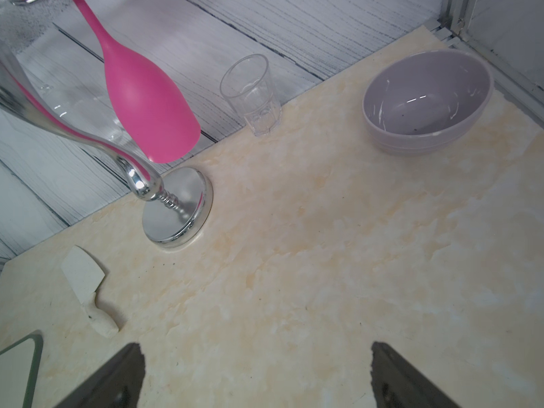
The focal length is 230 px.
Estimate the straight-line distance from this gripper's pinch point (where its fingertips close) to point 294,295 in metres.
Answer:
0.193

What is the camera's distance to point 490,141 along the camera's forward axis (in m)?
0.273

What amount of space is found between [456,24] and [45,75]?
64.1cm

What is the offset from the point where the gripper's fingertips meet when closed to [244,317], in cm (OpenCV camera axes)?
(-3.1, 8.2, 19.3)

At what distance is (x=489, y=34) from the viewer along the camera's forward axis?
14.01 inches

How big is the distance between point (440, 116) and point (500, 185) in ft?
0.312

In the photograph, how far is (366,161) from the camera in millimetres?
317

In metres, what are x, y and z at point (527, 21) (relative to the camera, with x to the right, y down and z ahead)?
(0.316, -0.211, 0.309)

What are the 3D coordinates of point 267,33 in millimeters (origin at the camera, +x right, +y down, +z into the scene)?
(-9, -244, 359)

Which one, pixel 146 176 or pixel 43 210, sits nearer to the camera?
pixel 146 176

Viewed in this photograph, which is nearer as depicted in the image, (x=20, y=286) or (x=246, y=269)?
(x=246, y=269)

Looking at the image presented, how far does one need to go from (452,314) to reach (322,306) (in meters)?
0.119

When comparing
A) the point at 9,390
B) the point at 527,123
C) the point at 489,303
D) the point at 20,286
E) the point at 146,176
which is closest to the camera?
the point at 489,303

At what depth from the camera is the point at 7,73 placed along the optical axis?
0.213 metres

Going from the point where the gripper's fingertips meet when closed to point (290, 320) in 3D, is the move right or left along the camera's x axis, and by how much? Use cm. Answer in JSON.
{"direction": "right", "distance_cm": 2.6}

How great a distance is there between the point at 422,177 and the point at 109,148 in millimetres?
406

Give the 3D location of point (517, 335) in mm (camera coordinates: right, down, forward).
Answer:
(206, 103, 200)

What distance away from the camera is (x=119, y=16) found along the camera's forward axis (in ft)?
1.023

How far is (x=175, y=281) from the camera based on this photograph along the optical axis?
13.78 inches

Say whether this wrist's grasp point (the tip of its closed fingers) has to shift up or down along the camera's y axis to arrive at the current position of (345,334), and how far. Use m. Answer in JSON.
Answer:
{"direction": "down", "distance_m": 0.075}

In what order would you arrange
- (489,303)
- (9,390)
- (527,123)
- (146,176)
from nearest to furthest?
1. (489,303)
2. (527,123)
3. (146,176)
4. (9,390)

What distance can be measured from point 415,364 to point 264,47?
1.404ft

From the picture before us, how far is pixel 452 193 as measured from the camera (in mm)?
264

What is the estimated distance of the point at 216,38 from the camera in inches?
13.72

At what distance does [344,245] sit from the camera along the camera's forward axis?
0.281 meters

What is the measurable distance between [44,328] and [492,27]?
895mm

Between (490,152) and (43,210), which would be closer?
(490,152)
